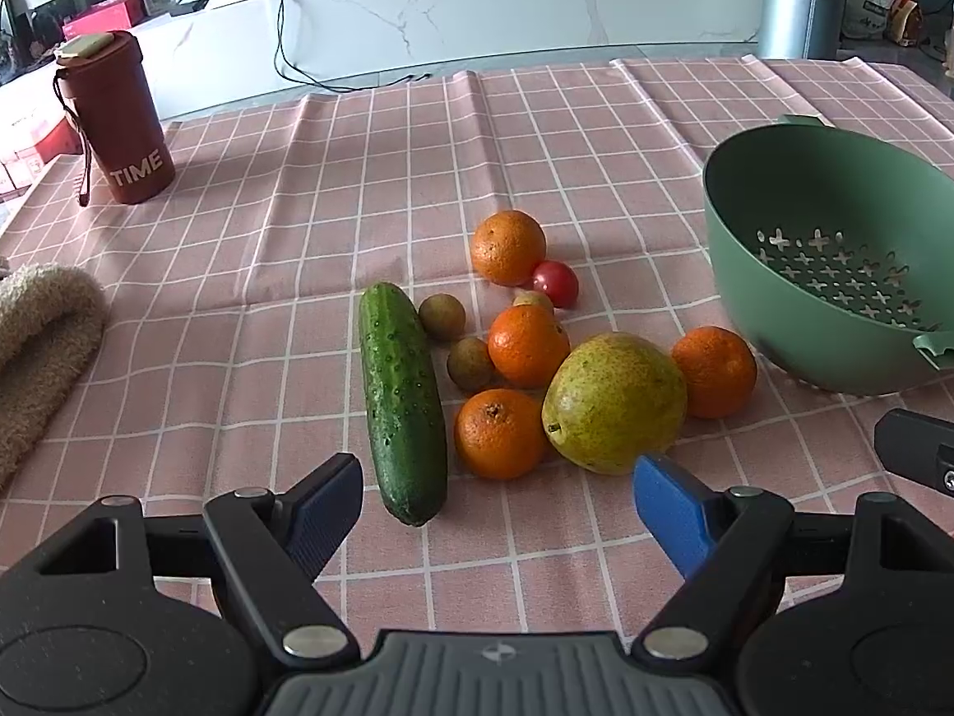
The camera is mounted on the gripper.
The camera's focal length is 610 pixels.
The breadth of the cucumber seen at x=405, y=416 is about 35 mm.
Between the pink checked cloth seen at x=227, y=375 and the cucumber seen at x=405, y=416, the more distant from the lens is the pink checked cloth.
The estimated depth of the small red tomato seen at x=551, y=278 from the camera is 352 mm.
